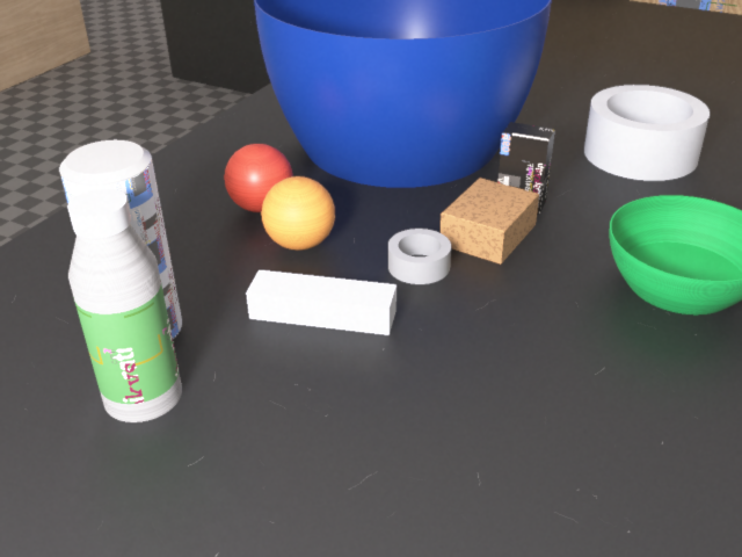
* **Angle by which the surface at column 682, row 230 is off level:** 62 degrees
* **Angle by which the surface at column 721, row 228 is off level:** 68 degrees
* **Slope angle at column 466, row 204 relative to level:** 0 degrees
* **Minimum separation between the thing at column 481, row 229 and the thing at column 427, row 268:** 0.010 m
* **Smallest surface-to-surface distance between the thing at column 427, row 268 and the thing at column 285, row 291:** 0.035 m
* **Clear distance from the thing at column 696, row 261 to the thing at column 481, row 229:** 0.067 m
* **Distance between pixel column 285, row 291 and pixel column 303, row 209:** 0.077 m
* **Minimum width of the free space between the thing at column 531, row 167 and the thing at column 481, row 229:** 0.012 m
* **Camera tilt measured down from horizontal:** 35 degrees
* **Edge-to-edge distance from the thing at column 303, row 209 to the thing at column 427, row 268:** 0.047 m
